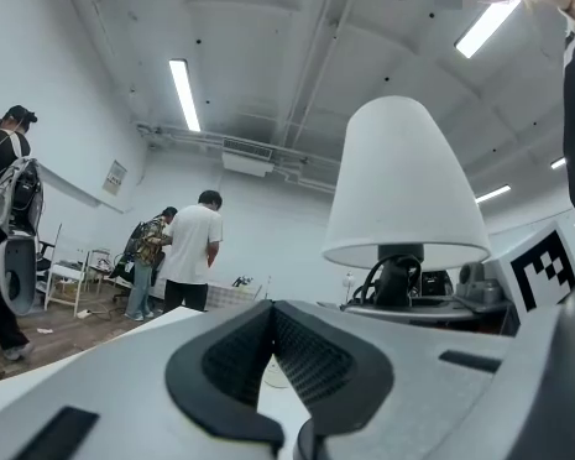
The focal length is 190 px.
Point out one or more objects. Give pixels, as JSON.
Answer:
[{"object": "lamp", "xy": [404, 182]}]

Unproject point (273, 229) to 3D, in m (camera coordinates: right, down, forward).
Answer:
(-0.257, -0.010, 3.520)

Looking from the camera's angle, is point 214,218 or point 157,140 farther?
point 157,140

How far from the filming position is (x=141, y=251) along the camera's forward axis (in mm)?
1909

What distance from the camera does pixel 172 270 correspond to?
1.478m

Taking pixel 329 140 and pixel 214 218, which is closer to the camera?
pixel 214 218

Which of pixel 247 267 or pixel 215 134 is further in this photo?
pixel 247 267

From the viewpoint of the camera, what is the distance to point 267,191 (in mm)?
3613

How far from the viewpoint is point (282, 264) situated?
135.73 inches

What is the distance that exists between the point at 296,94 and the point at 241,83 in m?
0.784

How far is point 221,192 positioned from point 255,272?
165.9 centimetres

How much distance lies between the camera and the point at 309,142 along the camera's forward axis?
132.03 inches

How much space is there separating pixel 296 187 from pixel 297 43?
2530mm

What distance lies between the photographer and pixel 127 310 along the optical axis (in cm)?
181.3

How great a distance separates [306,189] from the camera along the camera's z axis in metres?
3.776

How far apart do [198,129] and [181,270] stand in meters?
2.017

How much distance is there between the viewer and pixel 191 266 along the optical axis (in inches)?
58.18

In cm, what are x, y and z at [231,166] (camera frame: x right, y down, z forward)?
(-104.2, -119.5, 327.5)
